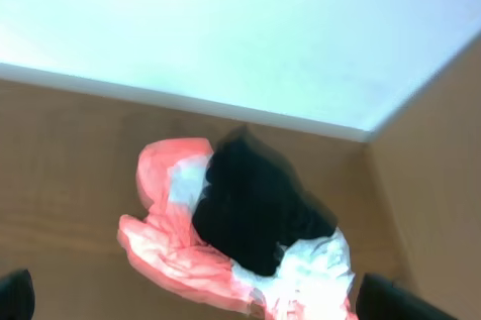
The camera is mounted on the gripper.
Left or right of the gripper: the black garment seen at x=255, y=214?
right

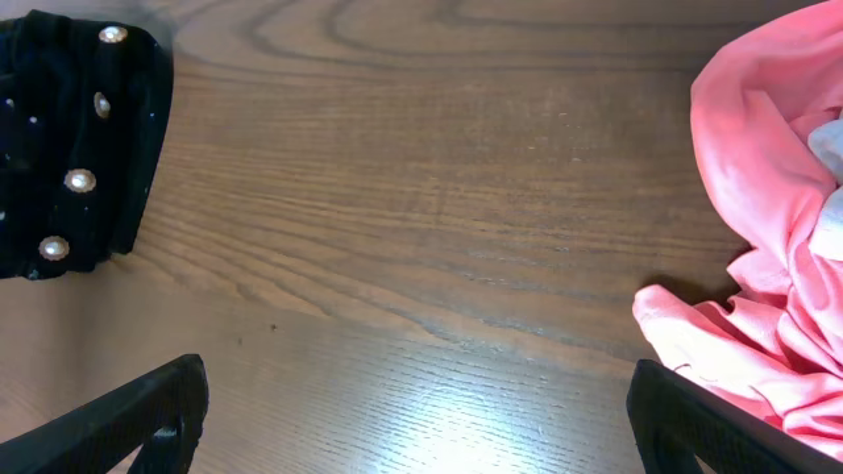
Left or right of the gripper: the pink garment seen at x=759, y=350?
right

